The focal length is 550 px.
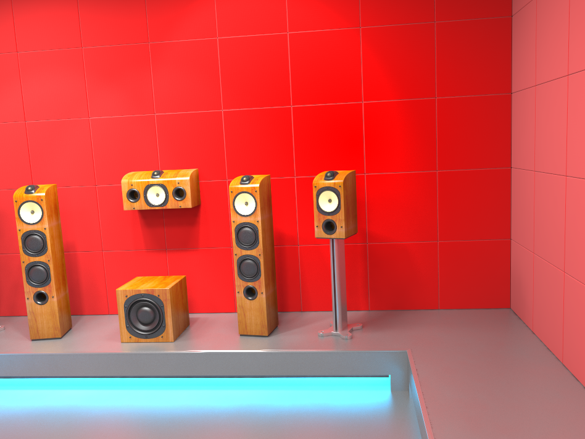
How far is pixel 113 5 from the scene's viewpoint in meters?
3.91

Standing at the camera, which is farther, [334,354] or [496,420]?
[334,354]

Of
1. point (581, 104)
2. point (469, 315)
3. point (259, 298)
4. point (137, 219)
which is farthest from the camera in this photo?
point (137, 219)

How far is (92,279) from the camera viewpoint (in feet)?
13.8

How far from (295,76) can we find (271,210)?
0.97 meters

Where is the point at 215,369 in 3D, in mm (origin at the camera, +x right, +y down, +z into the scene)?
(-471, 920, 3356)

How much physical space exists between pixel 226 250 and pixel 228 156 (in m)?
0.70

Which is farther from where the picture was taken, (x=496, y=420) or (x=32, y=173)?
(x=32, y=173)

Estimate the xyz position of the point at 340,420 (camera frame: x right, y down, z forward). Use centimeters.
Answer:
(26, 108, 293)

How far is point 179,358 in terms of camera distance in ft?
11.1

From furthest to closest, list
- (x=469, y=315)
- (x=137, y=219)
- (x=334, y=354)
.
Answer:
(x=137, y=219), (x=469, y=315), (x=334, y=354)

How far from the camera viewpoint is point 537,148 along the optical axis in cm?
319

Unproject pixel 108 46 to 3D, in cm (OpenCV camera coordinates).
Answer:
(-132, -124, 396)

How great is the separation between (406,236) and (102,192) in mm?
2268

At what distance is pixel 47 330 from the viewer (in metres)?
3.72

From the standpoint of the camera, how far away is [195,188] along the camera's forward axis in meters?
3.91

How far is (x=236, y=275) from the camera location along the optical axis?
3.55 m

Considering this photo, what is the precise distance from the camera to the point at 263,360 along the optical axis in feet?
10.9

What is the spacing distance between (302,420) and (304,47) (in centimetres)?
243

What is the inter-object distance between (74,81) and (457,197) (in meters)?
2.88

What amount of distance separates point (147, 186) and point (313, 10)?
5.49 ft

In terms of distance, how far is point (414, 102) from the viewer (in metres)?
3.77
